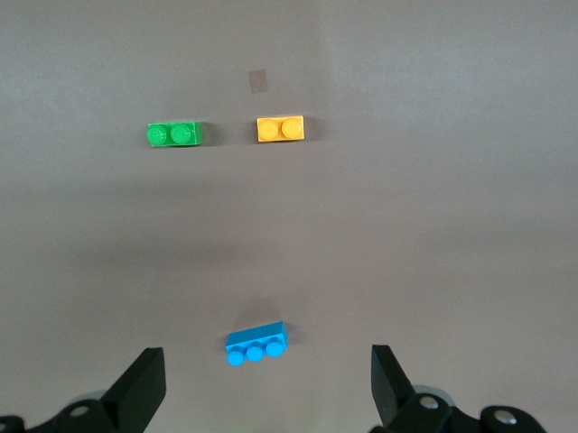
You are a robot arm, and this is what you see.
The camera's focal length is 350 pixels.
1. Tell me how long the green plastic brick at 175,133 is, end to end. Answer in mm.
Roughly 71 mm.
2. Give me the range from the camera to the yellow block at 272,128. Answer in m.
About 0.459 m.
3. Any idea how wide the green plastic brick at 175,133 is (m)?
I'd put it at 0.030 m.
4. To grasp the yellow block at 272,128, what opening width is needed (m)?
Roughly 0.030 m.
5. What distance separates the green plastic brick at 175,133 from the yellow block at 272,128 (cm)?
Around 12.8 cm.
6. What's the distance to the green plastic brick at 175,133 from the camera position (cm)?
46.2 cm or so.
